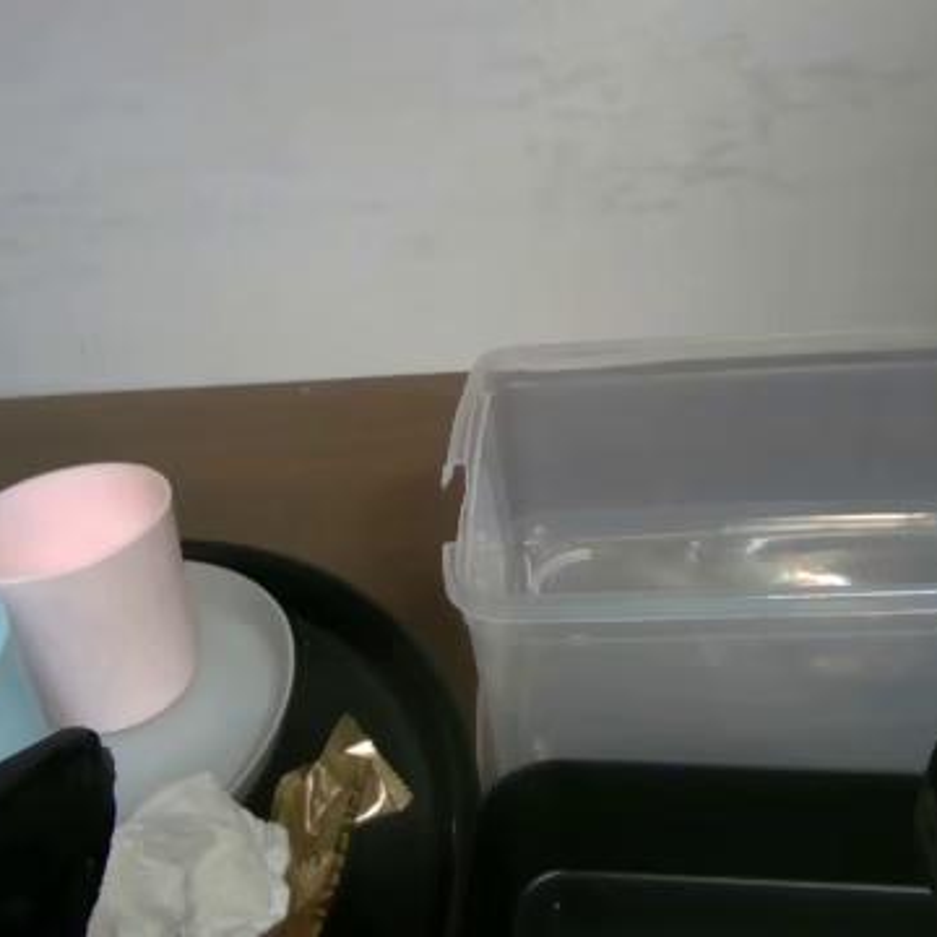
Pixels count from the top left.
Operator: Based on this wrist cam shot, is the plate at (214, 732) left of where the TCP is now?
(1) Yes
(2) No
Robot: 1
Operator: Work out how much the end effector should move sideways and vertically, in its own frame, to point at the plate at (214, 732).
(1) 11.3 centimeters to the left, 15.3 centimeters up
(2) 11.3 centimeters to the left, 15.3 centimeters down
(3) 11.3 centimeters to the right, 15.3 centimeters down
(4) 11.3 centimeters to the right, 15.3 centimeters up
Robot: 2
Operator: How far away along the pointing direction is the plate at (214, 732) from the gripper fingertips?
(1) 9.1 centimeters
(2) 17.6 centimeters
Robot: 2
